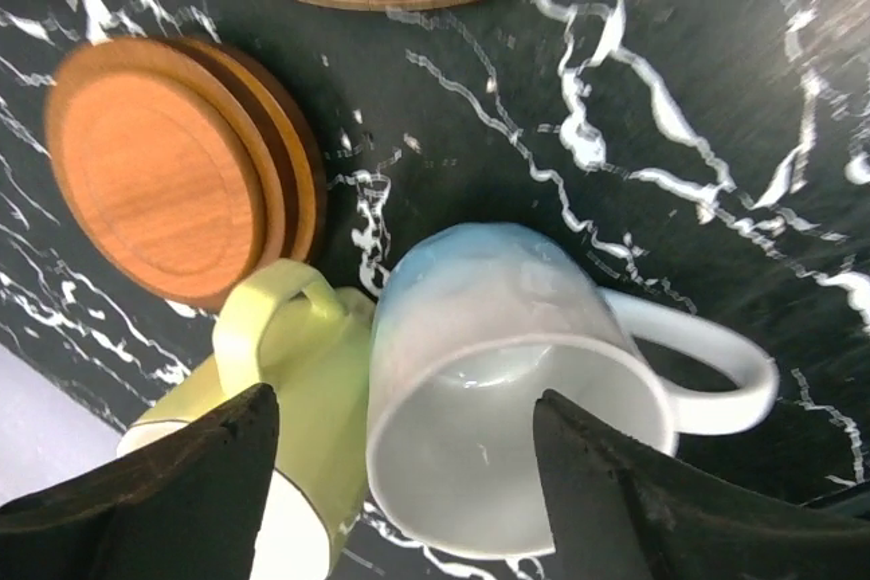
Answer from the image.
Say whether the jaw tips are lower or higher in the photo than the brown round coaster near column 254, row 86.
lower
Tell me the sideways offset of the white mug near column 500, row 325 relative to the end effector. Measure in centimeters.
2.6cm right
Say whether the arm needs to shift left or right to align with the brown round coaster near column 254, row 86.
left
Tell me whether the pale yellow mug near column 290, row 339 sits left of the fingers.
yes
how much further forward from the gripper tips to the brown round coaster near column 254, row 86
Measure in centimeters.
approximately 11.7cm
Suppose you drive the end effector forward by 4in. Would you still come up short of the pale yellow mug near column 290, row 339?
no
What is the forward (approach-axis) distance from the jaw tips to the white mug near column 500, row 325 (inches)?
approximately 0.7in
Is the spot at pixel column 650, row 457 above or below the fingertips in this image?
below
